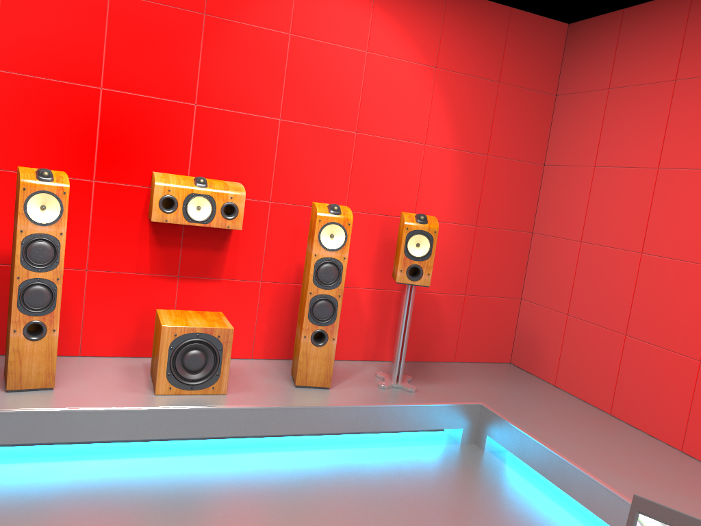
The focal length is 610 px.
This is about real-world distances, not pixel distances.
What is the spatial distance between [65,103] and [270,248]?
54.3 inches

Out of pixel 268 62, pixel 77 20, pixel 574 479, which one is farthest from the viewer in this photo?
pixel 268 62

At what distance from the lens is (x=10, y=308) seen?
9.30 feet

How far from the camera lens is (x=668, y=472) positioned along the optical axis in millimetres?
2942

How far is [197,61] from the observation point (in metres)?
3.43

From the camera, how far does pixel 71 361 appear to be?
132 inches

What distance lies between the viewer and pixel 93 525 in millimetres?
2326

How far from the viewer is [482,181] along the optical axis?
4258 millimetres

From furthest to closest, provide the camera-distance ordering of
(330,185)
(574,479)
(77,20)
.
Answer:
(330,185) > (77,20) > (574,479)

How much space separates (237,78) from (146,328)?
1556 millimetres

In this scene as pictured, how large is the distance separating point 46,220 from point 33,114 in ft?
2.44

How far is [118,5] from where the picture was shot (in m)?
3.24

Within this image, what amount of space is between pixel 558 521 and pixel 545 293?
183 cm

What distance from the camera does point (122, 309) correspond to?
350cm

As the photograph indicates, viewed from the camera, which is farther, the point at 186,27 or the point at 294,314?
the point at 294,314

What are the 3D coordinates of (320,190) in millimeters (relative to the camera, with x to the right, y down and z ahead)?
(-188, -460, 3827)

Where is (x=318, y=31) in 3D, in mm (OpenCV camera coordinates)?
(-192, -1396, 3656)

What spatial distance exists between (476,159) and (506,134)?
294 mm

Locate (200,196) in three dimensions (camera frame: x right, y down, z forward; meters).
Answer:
(-0.82, -0.37, 3.33)

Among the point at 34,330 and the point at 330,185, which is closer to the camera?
the point at 34,330

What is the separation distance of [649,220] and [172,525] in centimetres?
300

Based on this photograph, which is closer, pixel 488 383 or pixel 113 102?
pixel 113 102

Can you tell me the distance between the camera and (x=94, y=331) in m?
3.46
